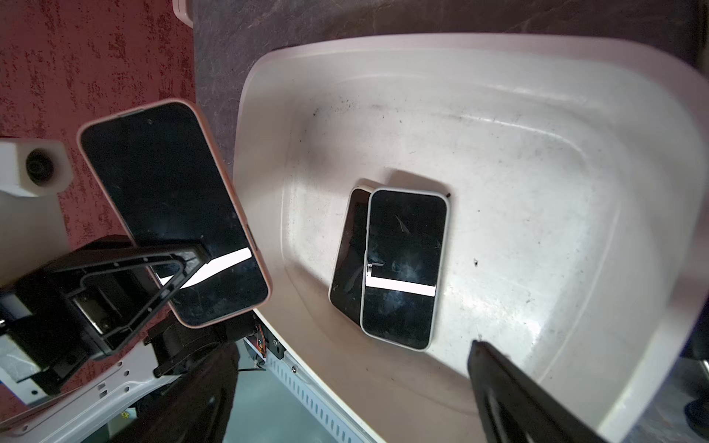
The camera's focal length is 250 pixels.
Relative to the jaws, the side-to-side position of the phone at [407, 216] is 5 cm to the right.
The distance from the camera to the phone at [407, 216] comes out to 23 cm.
